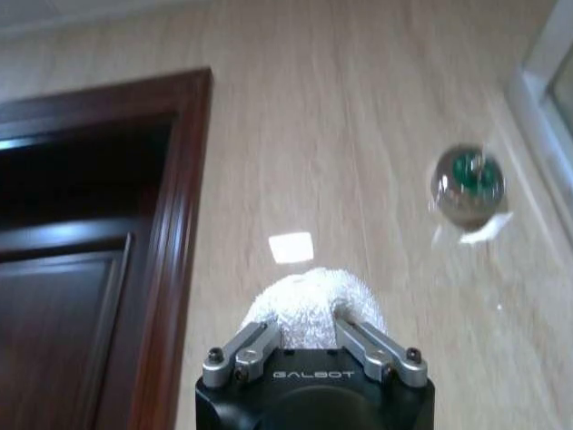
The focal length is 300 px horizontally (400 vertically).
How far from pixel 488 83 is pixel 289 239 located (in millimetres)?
391

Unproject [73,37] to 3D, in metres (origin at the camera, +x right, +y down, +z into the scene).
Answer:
(-0.492, -0.307, 0.687)

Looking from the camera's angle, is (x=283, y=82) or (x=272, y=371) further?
(x=283, y=82)

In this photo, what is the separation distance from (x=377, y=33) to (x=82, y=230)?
0.649 meters

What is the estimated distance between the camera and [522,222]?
39.9cm

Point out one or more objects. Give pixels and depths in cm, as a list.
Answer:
- beige tiled wall (360, 160): 47.7 cm
- towel (309, 309): 17.2 cm

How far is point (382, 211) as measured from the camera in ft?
1.434

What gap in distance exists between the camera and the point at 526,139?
433mm

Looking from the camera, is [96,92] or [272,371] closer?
[272,371]

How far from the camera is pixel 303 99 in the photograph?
53.7cm

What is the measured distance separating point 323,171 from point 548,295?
12.41 inches

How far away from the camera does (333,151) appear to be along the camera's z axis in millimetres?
489

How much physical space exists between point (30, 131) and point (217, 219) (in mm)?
385

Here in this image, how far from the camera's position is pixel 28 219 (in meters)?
0.620

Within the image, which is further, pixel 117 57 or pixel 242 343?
pixel 117 57

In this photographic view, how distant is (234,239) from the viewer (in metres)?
0.449

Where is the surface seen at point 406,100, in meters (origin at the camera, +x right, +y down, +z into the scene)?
(0.207, -0.149, 0.509)

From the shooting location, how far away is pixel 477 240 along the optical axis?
15.71 inches
